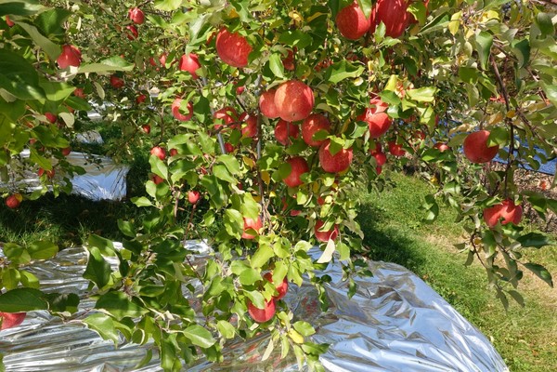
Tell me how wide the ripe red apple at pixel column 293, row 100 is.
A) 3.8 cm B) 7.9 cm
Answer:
B) 7.9 cm
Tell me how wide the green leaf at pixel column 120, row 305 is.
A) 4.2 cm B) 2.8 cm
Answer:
A) 4.2 cm
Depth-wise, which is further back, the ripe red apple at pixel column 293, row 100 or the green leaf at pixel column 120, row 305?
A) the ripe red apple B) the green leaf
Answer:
A) the ripe red apple
